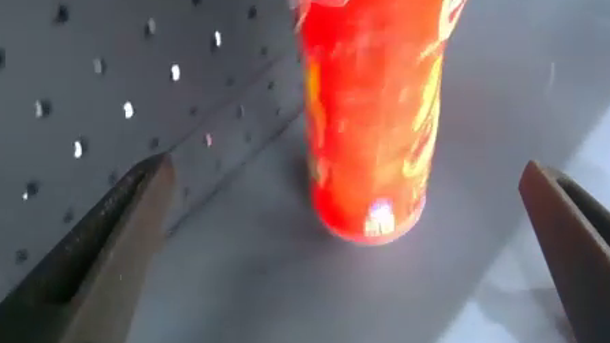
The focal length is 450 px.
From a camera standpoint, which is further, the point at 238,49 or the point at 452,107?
the point at 452,107

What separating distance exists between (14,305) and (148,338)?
0.165 metres

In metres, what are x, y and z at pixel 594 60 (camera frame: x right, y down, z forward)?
(0.207, -0.079, 0.319)

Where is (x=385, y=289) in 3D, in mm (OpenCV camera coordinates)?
(43, 63, 233)

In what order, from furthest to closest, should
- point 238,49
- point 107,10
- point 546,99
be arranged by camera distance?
point 546,99
point 238,49
point 107,10

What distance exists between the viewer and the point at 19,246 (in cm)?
18.2

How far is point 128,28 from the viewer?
0.168 meters

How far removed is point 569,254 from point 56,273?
109mm

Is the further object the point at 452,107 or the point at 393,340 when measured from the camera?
the point at 452,107

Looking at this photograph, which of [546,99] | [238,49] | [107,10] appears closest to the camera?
[107,10]

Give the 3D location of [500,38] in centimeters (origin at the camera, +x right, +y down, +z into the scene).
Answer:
(14.7, -9.9, 33.8)

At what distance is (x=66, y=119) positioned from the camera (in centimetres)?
16.8

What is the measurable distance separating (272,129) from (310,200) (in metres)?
0.051

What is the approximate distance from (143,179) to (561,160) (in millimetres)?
258

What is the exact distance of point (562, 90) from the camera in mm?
306

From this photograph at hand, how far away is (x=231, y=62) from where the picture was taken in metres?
0.218

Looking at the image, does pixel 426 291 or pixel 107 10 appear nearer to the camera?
pixel 107 10

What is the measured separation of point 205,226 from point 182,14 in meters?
0.120

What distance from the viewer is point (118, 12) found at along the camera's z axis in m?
0.161

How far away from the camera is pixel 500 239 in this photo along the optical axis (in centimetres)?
24.8

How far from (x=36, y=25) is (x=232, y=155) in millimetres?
131

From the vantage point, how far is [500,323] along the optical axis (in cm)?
22.1

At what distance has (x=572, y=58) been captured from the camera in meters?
0.323
